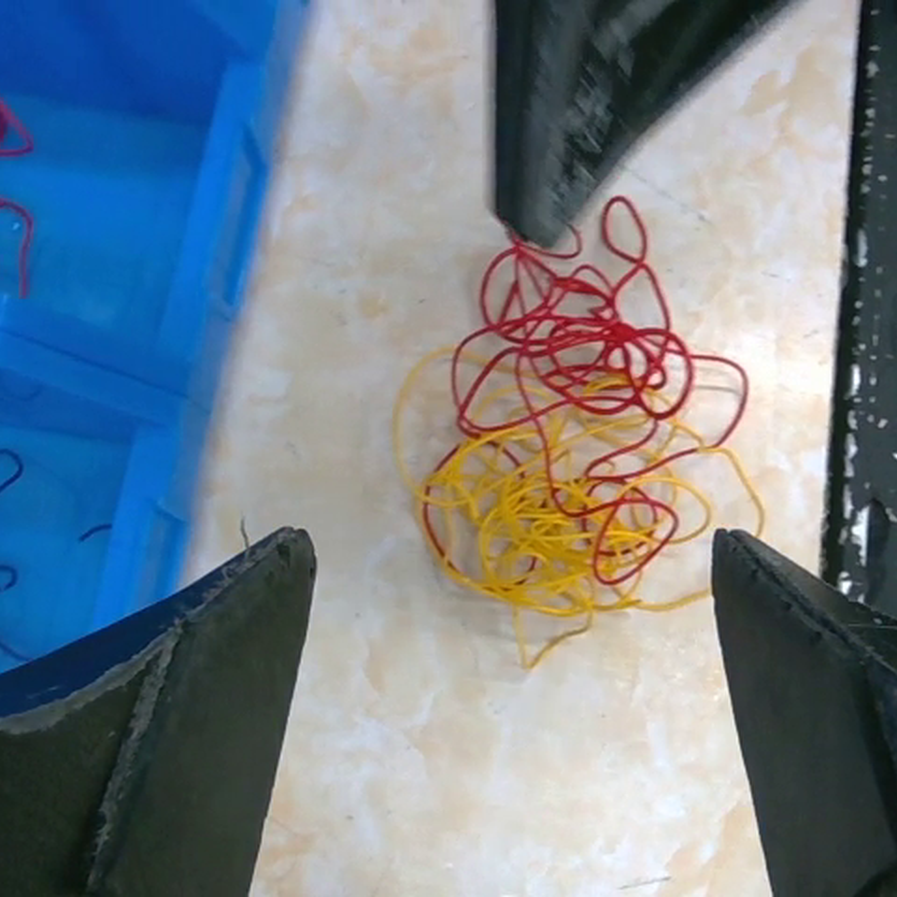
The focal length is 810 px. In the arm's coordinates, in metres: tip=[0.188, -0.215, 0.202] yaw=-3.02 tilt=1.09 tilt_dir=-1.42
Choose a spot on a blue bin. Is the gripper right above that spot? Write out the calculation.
Blue bin: at (92, 415)
Where the gripper would land: (534, 596)
Error right in the image ≈ -0.158 m
Error up in the image ≈ 0.061 m
Image right, in the arm's axes = (cos(yaw), sin(yaw)) = (cos(-3.02), sin(-3.02)) = (-0.993, -0.121)
Image up, in the arm's axes = (-sin(yaw), cos(yaw)) = (0.121, -0.993)
Move = error right · image right + error up · image up = -0.158 · (-0.993, -0.121) + 0.061 · (0.121, -0.993) = (0.164, -0.041) m
Goal = tip + move = (0.188, -0.215) + (0.164, -0.041) = (0.352, -0.256) m
Length of the move = √(0.164² + (-0.041)²) = 0.169 m
Lined up (within 0.02 m)? 0.169 ≥ 0.02, so no
